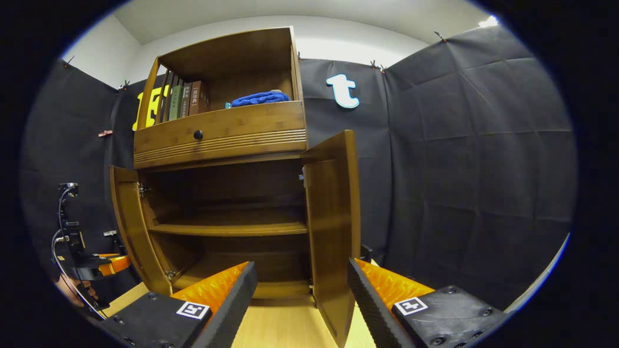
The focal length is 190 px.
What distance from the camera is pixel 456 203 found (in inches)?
26.64

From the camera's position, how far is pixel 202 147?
1.317 ft

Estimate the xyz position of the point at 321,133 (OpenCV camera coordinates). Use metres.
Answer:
(0.071, -0.253, 1.031)

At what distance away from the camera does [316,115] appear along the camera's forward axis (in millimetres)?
1022

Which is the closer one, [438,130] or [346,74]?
[438,130]

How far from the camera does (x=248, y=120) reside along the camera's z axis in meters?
0.424

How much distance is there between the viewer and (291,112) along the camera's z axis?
1.443 feet

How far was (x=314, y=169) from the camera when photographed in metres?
0.335

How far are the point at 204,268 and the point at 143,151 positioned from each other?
57.2 centimetres

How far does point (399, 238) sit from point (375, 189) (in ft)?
1.309

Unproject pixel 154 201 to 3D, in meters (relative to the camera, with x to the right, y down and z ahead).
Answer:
(-0.514, 0.102, 0.467)

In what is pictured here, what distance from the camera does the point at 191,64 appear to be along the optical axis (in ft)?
1.785

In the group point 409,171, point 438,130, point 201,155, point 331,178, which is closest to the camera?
point 331,178

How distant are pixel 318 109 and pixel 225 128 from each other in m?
0.723

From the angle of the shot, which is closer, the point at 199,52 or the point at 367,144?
the point at 199,52

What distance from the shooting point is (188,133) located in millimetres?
395

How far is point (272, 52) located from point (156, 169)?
0.648m

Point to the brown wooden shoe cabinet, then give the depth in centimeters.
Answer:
(226, 132), 41.3 centimeters
